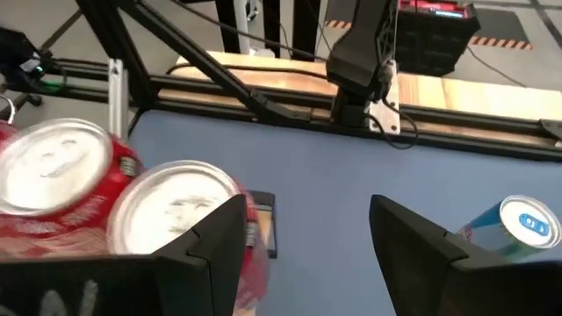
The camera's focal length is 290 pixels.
<question>Which direction in the picture, left or right, would the small blue can at pixel <515, 229> travel if it were pushed directly toward the gripper?</question>
<answer>left</answer>
<question>Assuming they are the same real size, which would fill less of this camera's frame, the small blue can at pixel <515, 229> or the red cola can at pixel <68, 168>?</question>
<answer>the small blue can</answer>
<question>To bring the red cola can at pixel <68, 168> toward the small blue can at pixel <515, 229>, should the gripper drag it rightward in the image?</question>
<answer>yes</answer>
<question>Suppose a cable pulls the small blue can at pixel <515, 229> and the red cola can at pixel <68, 168> toward the lens at the same speed. Does the red cola can at pixel <68, 168> arrive first?</question>
<answer>yes</answer>
